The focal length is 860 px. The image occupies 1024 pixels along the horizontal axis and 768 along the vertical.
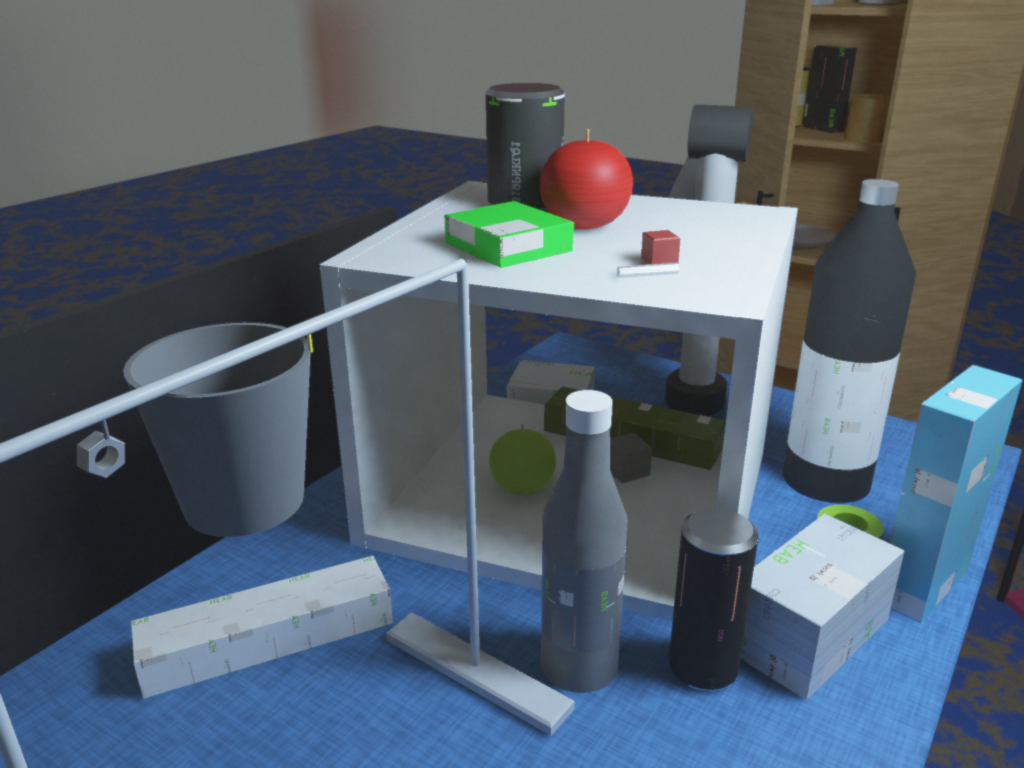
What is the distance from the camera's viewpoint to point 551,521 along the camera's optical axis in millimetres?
598

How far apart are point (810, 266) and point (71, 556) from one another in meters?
1.846

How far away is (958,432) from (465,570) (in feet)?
1.366

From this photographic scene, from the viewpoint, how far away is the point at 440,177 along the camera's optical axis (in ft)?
17.243

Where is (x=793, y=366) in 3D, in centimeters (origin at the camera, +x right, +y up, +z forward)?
(70.8, 4.4, 217.3)

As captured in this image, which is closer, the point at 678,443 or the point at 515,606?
the point at 515,606

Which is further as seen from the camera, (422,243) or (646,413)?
(646,413)

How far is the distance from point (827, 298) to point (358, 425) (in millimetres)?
441

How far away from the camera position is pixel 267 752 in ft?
1.970

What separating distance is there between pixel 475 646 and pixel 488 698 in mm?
38

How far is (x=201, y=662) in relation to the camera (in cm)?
65.2

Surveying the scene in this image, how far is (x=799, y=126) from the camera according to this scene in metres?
2.079

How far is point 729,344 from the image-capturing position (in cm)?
213.9

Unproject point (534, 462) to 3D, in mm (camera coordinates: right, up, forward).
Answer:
(21, -75, 822)

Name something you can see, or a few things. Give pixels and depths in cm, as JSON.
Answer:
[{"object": "bottle", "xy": [850, 352], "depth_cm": 79.6}, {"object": "cube", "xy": [660, 247], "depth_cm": 67.3}]

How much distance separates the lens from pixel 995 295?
3392 mm

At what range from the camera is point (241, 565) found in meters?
0.785

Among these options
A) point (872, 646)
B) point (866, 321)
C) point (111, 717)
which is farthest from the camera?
point (866, 321)
